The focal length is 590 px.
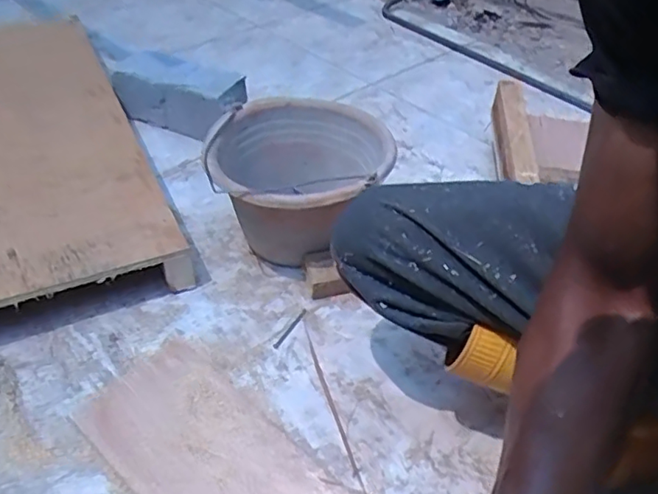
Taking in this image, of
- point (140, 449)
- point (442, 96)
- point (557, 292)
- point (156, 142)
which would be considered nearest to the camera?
point (557, 292)

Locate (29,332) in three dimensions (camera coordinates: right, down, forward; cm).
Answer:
(-37.8, 10.8, 74.3)

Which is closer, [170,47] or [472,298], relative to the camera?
[472,298]

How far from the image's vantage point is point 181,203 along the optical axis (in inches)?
35.63

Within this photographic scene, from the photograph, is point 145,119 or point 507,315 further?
point 145,119

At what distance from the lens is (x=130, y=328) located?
2.500 ft

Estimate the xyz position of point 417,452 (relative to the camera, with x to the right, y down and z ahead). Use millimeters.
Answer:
(97, 226, 649)

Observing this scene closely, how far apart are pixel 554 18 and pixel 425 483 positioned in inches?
61.71

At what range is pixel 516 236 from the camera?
20.37 inches

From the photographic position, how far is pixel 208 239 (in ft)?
2.788

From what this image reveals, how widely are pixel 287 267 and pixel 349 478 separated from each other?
12.34 inches

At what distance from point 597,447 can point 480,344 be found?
176mm

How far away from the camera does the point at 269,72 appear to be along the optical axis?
1242 mm

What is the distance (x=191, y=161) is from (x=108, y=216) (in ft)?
0.698

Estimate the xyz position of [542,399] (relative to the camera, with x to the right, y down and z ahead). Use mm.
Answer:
(136, 98, 375)

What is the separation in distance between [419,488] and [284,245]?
369mm

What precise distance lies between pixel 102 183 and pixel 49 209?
0.079 m

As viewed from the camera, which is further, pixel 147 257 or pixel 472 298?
pixel 147 257

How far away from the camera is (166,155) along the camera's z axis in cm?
103.6

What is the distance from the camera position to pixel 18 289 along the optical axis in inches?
27.95

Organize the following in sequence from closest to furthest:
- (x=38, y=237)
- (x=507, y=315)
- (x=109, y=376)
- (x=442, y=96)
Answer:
(x=507, y=315) < (x=109, y=376) < (x=38, y=237) < (x=442, y=96)

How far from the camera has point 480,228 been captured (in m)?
0.523

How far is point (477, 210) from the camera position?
1.751ft
